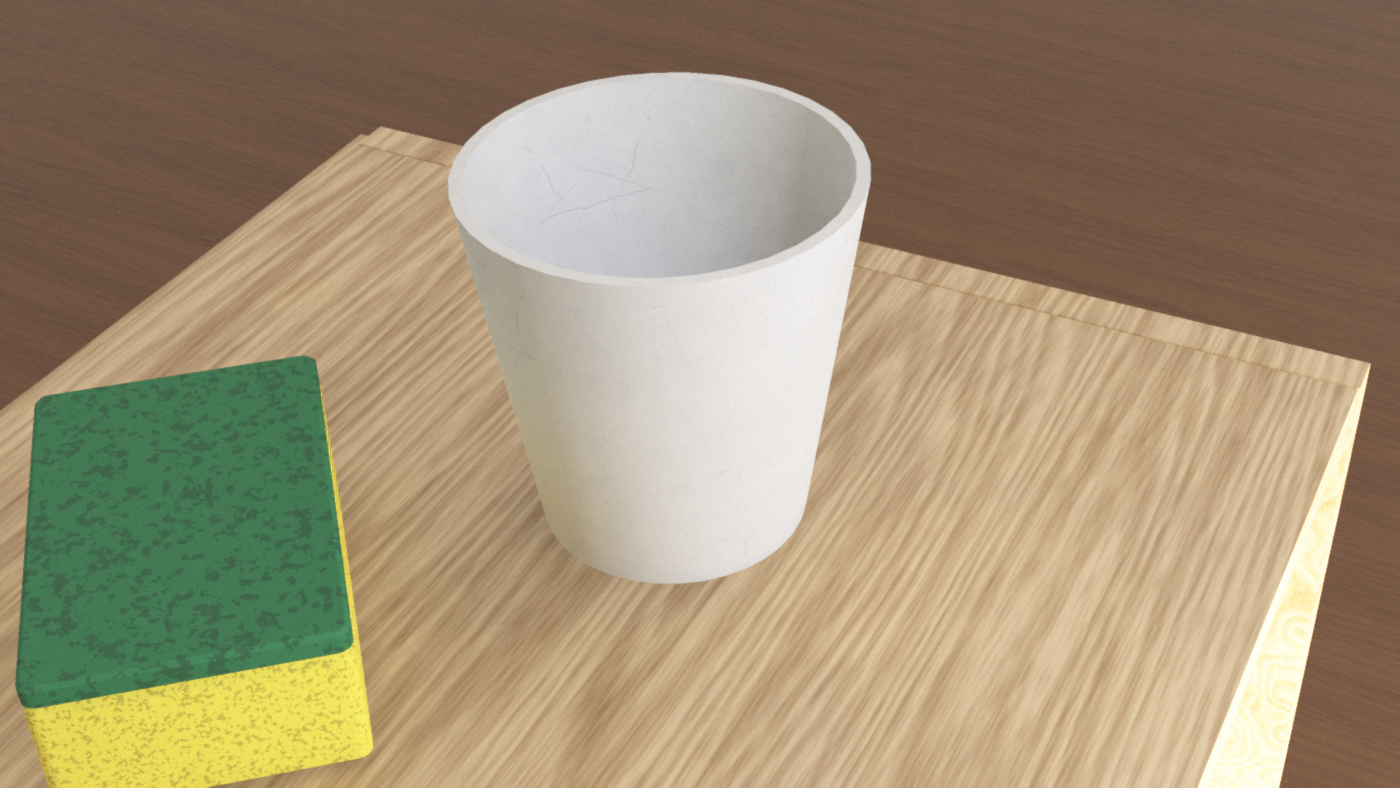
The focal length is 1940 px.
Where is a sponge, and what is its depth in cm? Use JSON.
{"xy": [188, 583], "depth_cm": 39.3}
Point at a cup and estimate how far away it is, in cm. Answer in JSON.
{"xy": [668, 368], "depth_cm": 39.4}
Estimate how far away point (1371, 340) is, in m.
1.612
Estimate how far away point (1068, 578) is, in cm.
44.1
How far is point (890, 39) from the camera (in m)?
2.084
